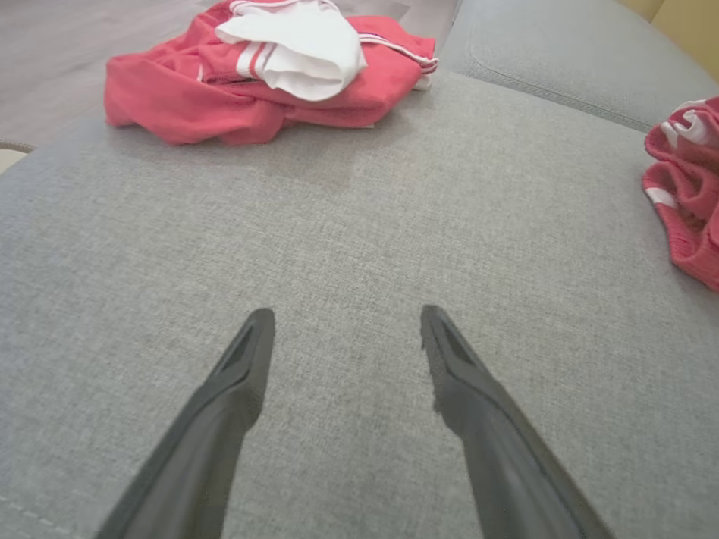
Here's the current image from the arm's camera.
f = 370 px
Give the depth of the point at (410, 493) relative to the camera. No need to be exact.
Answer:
Roughly 126 mm
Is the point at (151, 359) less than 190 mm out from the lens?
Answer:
Yes
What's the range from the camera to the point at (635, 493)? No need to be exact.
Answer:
Roughly 136 mm
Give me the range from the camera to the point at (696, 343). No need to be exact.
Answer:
Roughly 181 mm
